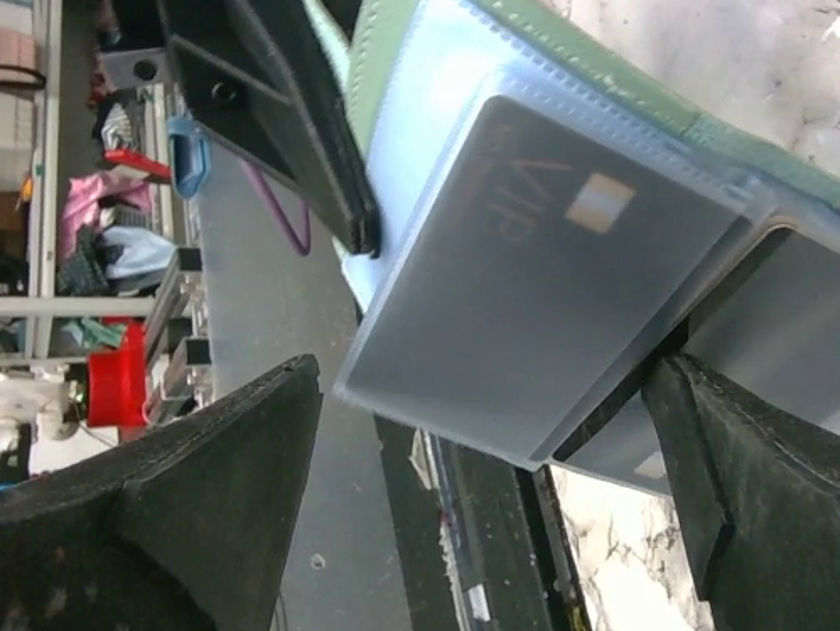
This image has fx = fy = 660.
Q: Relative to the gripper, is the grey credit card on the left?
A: no
